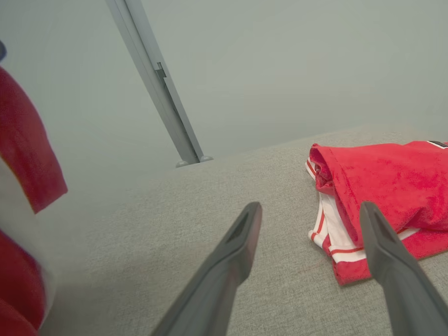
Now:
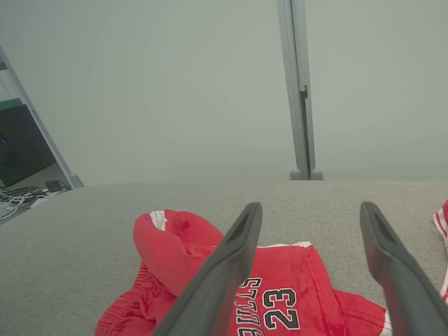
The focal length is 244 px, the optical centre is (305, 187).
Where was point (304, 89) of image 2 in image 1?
[158, 67]
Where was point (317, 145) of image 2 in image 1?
[198, 129]
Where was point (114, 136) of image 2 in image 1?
out of view
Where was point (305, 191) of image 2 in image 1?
[174, 177]
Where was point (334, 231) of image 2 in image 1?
[202, 209]
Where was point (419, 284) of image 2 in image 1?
on the gripper
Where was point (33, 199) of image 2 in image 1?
out of view
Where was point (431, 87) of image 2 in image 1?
[296, 47]
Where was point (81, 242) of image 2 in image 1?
out of view
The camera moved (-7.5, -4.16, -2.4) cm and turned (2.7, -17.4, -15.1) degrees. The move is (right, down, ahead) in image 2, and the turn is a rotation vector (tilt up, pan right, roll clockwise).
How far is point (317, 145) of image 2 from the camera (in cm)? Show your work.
Match in image 1: (198, 129)
Lens distortion: small
With the camera's turn undone = (198, 129) rotated by (-2.7, 17.4, 15.1) degrees = (293, 130)
Shift in x = 293 - 317 = -24 px
Pixels from centre = 293 - 305 = -12 px
Depth = (focal length * move right - pixels from centre * move ahead) / shift = (244 * (-7.5) - (-12) * (-2.4)) / (-24) = (-1830 - 28.8) / (-24) = -1858.8 / (-24) = 77.5 cm
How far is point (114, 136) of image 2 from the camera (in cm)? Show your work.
Match in image 1: out of view, so can't triangulate
Depth ≈ 88.4 cm
